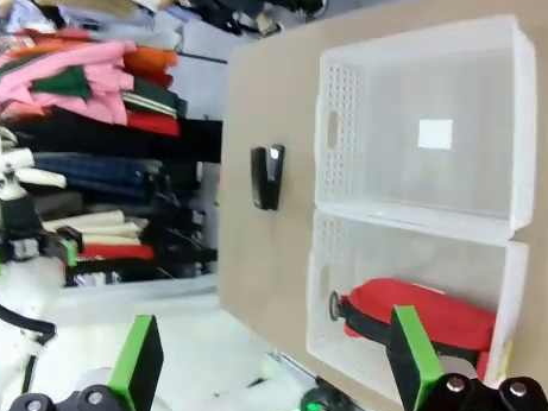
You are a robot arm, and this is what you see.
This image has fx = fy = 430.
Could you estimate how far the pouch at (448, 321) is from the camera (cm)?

About 41.0cm from the camera.

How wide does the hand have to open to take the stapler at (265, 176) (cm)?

I'd put it at 5.4cm.

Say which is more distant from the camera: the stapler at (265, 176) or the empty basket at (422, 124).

The stapler is the farther one.

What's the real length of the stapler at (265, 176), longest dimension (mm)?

Somewhere around 120mm.

